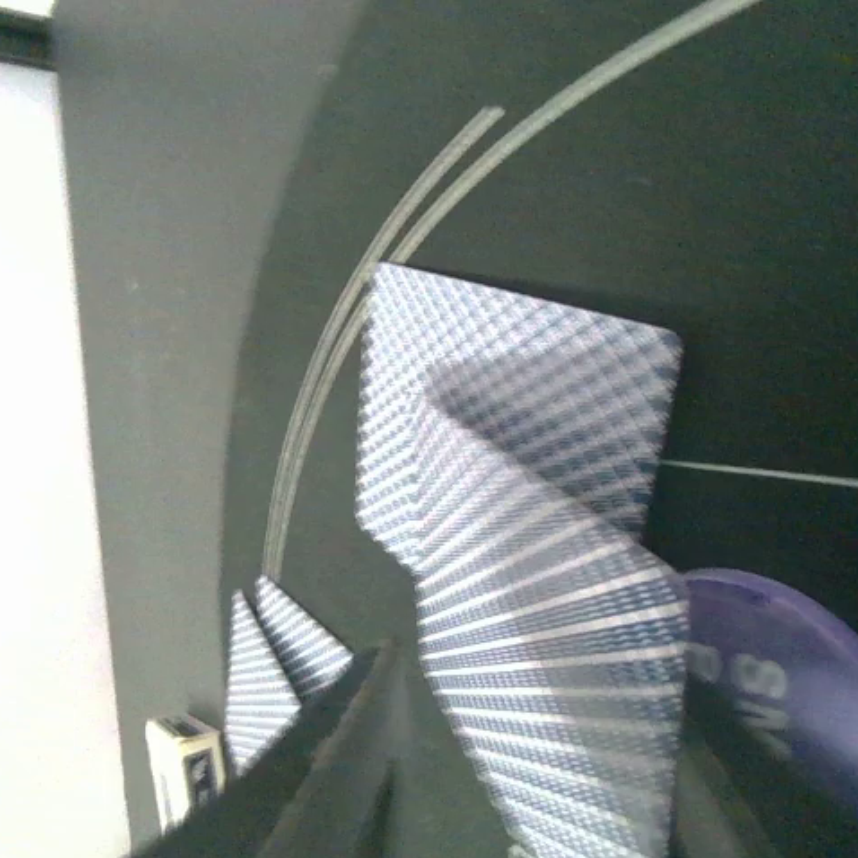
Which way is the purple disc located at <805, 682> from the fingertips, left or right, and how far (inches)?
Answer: right by 1.3
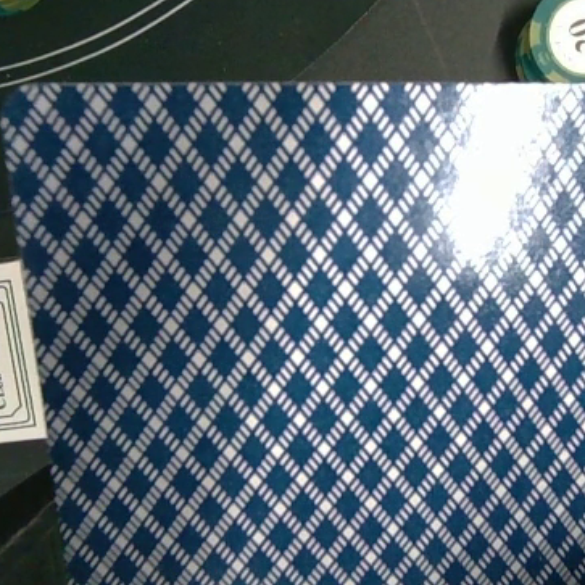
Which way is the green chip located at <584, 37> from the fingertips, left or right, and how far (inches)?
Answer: right by 2.6
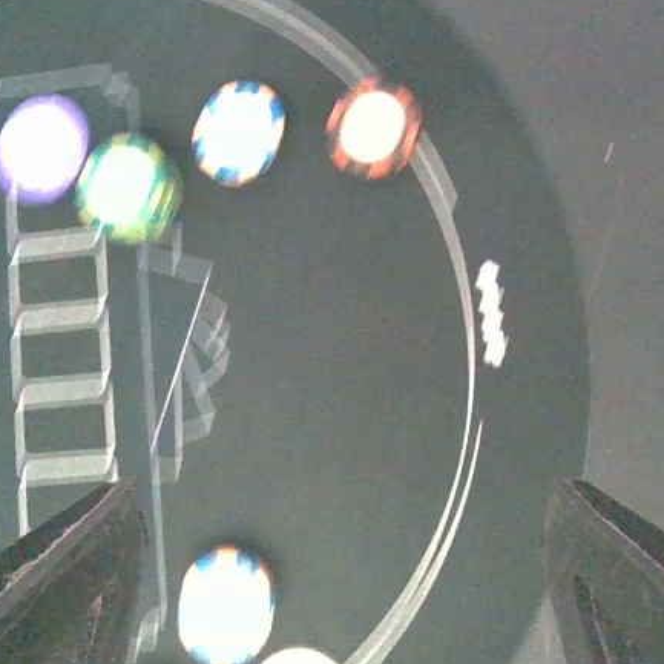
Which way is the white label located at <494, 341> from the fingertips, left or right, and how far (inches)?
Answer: right by 2.7
